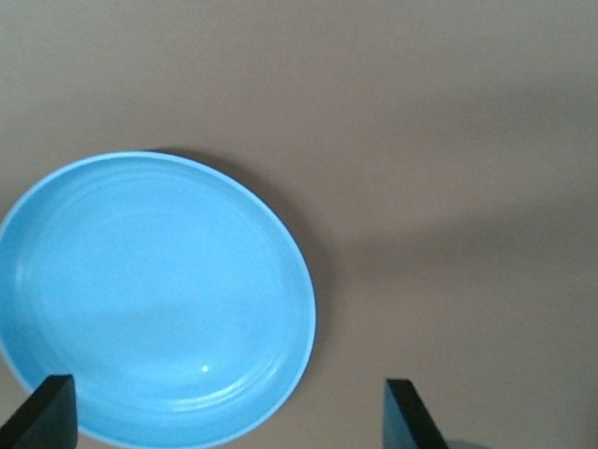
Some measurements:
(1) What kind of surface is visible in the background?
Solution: It is a plain, smooth greyish-beige surface with soft shadows on it.
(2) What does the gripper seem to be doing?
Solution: Possibly approaching a plate; the task isn't clear
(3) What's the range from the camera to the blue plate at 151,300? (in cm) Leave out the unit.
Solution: 33.1
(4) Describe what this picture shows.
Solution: A round blue plate lies on a plain greyish-beige surface, with the two dark tips of a gripper showing at the bottom edge.
